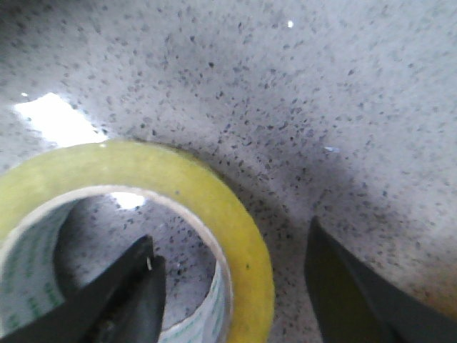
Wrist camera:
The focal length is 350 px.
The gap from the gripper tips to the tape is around 67 millimeters.
